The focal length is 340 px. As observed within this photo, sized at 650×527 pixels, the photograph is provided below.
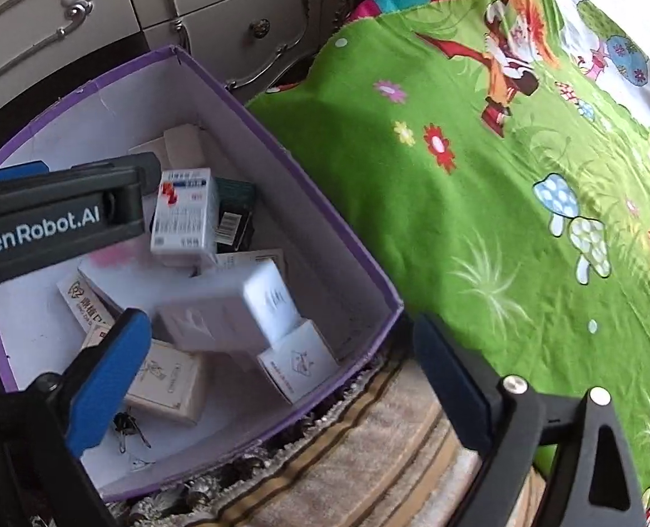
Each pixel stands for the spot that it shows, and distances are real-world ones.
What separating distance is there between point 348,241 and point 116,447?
0.259 meters

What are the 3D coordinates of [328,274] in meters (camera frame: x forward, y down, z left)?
(0.264, 0.008, -0.003)

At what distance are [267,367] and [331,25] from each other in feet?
1.708

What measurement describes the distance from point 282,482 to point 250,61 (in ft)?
1.539

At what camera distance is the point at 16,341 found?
0.564 ft

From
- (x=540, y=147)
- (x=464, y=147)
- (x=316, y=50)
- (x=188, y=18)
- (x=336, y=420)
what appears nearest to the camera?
(x=336, y=420)

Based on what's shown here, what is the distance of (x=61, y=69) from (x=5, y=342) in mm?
291

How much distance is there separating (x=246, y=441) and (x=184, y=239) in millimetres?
140

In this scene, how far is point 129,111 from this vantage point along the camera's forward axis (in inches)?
10.77

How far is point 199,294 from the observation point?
210 mm

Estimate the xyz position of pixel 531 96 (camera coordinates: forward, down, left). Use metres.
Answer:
(0.272, -0.158, -0.218)

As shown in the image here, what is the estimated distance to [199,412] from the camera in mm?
236

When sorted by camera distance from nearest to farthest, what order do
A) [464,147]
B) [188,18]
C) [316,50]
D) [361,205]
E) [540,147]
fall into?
[361,205]
[464,147]
[540,147]
[188,18]
[316,50]

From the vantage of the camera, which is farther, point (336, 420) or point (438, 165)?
point (438, 165)

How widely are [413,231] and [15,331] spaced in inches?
11.53

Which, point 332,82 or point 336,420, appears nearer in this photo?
point 336,420

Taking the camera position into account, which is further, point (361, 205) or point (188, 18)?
point (188, 18)

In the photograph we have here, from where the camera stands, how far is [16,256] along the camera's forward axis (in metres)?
0.051

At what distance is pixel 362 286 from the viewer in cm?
21.5

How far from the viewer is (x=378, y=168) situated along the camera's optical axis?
0.642 ft

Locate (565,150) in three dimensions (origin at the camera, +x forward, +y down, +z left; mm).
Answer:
(250, -94, -230)

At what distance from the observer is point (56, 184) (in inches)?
2.24

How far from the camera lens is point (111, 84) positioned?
237mm
